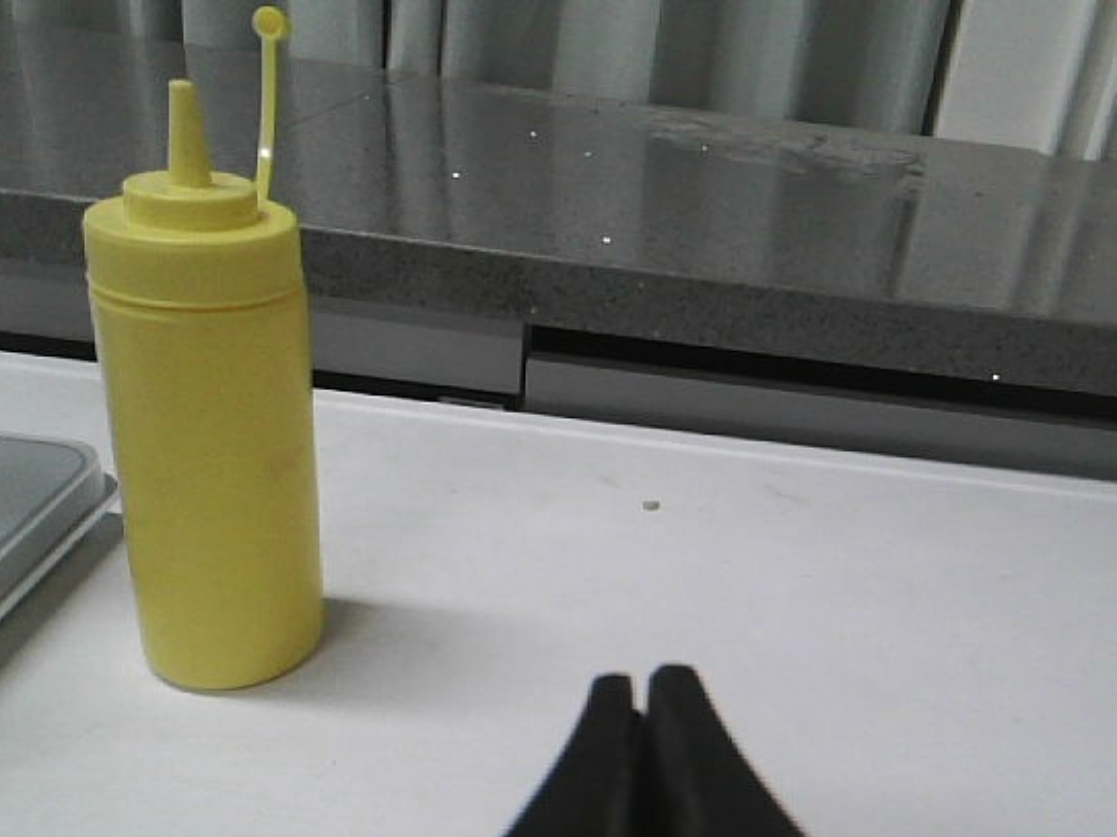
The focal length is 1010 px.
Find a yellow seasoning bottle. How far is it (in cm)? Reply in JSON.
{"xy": [192, 258], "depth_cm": 28.7}
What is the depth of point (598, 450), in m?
0.558
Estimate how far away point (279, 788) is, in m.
0.322
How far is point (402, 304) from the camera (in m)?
0.558
